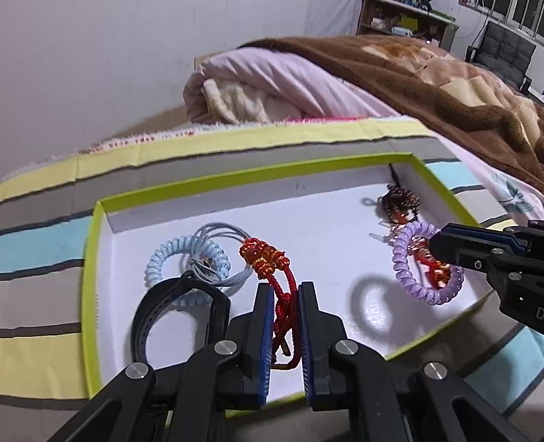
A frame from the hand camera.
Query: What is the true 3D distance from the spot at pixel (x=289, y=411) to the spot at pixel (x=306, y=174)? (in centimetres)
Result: About 17.4 cm
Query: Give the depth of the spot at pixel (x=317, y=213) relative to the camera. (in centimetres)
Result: About 23.2 cm
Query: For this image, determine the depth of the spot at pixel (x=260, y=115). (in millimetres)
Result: About 510 mm
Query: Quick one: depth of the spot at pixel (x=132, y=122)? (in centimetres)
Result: About 109.0 cm
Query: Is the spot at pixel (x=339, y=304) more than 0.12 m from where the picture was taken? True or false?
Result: True
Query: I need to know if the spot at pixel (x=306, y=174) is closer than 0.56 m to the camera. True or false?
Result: True
